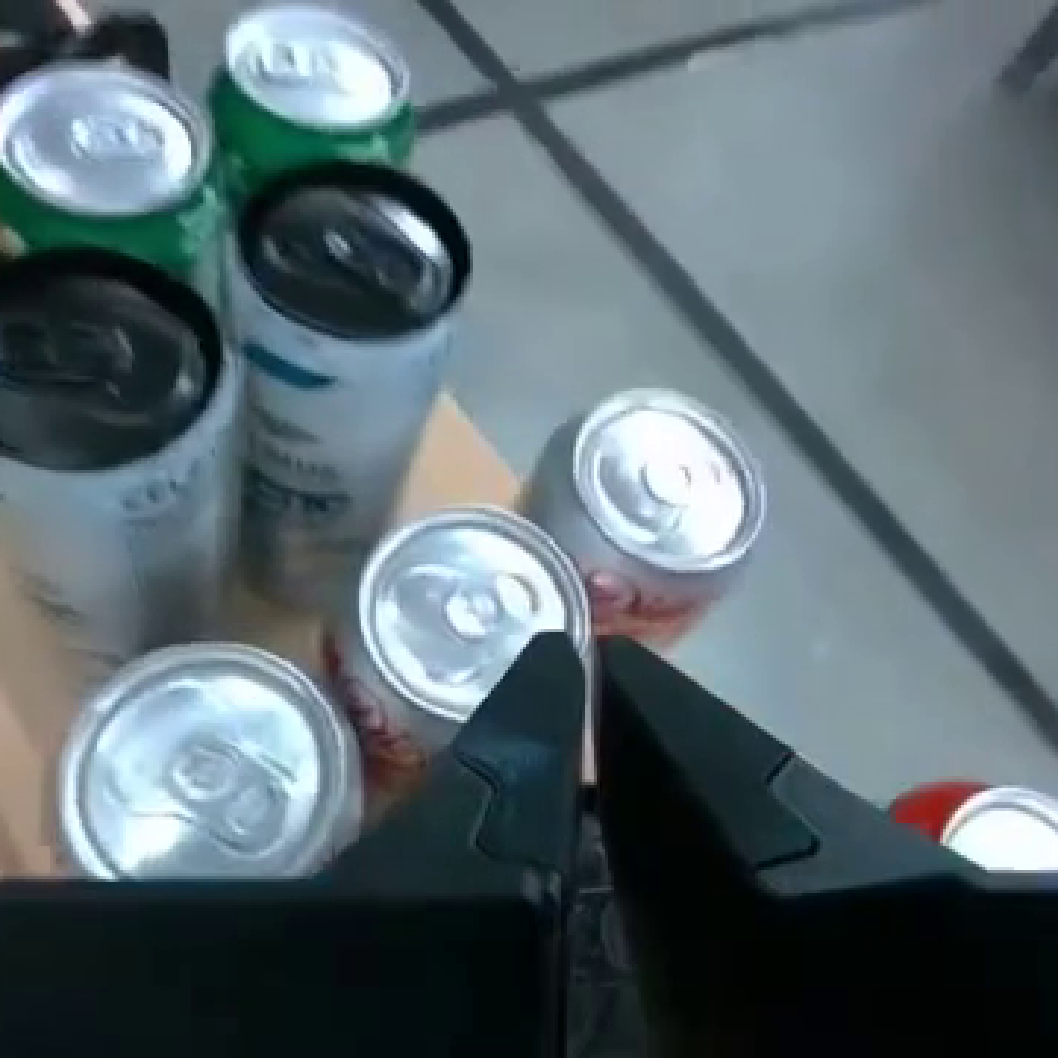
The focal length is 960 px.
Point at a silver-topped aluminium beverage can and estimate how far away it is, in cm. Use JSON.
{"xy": [648, 495], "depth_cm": 24.9}
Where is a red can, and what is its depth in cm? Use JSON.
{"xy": [1006, 827], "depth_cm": 23.0}
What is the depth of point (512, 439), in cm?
159.3
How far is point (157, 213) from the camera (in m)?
0.25
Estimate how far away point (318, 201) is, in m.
0.22
